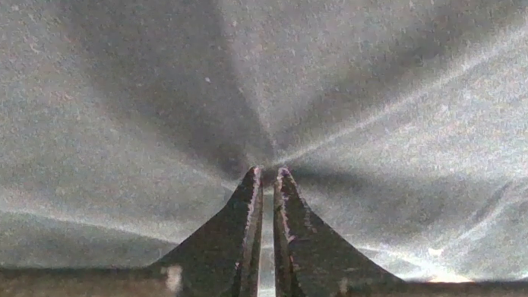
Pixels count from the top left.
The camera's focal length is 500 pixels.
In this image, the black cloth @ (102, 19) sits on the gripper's left.
